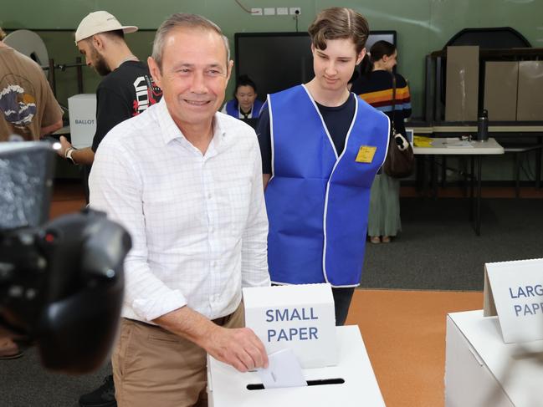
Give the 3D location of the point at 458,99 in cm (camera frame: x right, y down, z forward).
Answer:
(187, -104, 669)

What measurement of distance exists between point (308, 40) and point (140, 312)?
6087mm

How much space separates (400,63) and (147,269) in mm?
6384

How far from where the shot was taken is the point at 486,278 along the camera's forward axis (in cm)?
164

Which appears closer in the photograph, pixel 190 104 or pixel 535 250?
pixel 190 104

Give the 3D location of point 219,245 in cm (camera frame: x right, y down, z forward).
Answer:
(-11, 9, 148)

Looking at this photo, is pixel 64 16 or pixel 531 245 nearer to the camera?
pixel 531 245

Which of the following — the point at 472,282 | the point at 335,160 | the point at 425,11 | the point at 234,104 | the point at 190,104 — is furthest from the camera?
the point at 425,11

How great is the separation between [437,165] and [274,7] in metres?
2.48

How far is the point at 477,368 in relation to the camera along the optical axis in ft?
5.17

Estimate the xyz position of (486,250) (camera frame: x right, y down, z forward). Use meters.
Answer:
(1.58, 0.35, 4.93)

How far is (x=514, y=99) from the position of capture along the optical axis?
666cm

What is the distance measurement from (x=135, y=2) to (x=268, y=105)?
5920 mm

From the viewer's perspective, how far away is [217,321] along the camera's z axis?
160cm

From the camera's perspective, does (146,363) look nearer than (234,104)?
Yes

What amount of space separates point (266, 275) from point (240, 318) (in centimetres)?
14

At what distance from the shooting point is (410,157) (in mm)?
4551

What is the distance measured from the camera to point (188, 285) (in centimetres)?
147

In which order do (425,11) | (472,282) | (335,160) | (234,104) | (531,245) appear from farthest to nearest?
(425,11) → (234,104) → (531,245) → (472,282) → (335,160)

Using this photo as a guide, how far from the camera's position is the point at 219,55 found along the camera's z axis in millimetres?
1378

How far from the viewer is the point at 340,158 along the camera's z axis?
200 cm

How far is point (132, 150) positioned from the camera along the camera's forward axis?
1.38m

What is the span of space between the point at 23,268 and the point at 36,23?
7.80 meters
